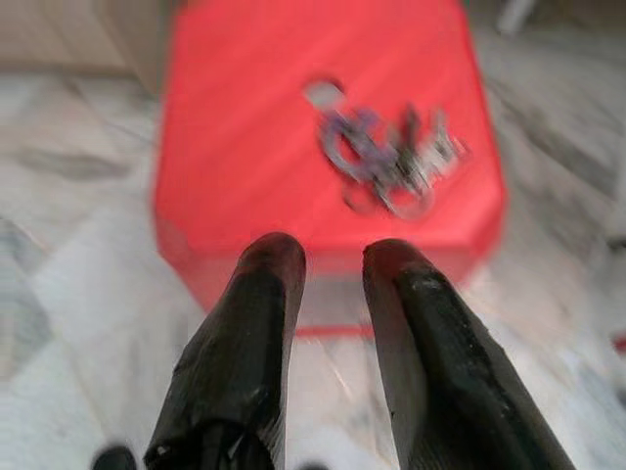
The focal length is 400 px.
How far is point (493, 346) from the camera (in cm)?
9.1
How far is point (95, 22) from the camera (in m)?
0.693
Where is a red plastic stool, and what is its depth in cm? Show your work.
Position in the image: (255, 137)
Endpoints: (159, 154), (498, 154)
Apparent span = 498 − 159 = 339 px
Real span ≈ 25.1 cm
Depth = focal length × real span ÷ apparent span = 400 × 25.1 ÷ 339 = 29.6 cm
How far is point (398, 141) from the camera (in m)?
0.288
